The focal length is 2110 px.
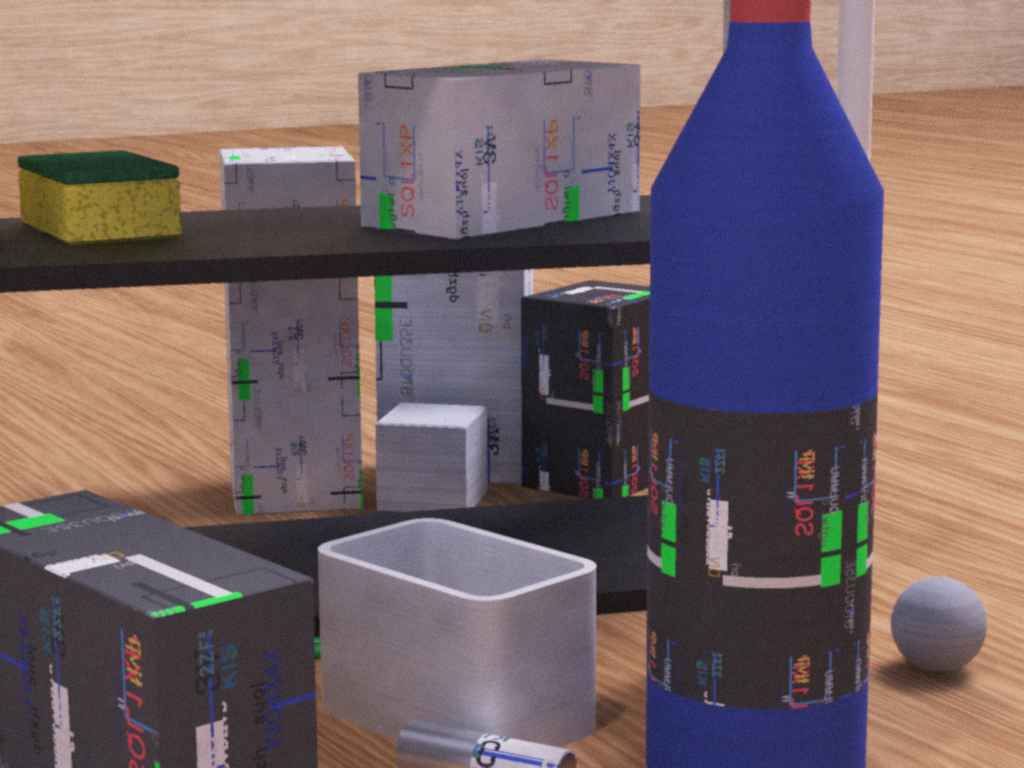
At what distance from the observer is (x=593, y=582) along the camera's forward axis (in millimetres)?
869

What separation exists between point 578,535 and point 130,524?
34.9 cm

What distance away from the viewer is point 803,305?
0.77m

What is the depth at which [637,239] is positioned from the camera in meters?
1.01

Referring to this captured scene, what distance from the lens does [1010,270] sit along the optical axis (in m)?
2.05

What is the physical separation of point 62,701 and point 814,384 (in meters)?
0.30

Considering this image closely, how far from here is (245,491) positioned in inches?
47.63

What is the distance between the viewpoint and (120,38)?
3372 millimetres

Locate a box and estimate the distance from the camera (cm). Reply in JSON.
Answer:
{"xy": [292, 350], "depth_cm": 119.7}

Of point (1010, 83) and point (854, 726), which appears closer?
point (854, 726)

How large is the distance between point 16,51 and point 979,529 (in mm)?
2428

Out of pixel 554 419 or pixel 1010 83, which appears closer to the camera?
pixel 554 419

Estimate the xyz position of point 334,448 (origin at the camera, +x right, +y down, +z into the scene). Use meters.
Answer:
(-0.102, 0.037, 1.213)

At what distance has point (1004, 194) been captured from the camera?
2.62 m

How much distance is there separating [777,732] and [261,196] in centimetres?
50.4

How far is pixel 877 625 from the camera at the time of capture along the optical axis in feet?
3.34

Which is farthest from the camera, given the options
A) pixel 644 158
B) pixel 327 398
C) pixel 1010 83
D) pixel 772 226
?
pixel 1010 83

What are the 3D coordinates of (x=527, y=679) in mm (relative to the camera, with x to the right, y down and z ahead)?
(6, 119, 848)
